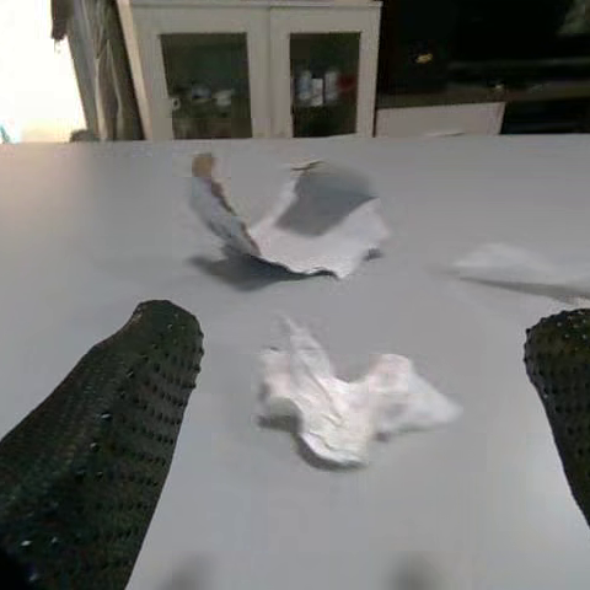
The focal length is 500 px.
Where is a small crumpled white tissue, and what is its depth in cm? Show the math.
Position in the image: (347, 398)
Opposite edges: (261, 377), (426, 428)
Span in the image = √((426 − 261)² + (428 − 377)²) = 173 px
Real span ≈ 8.6 cm
Depth = focal length × real span ÷ span in the image = 500 × 8.6 ÷ 173 = 24.9 cm
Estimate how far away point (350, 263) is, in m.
0.386
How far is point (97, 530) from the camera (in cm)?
6.2
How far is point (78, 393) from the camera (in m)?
0.067
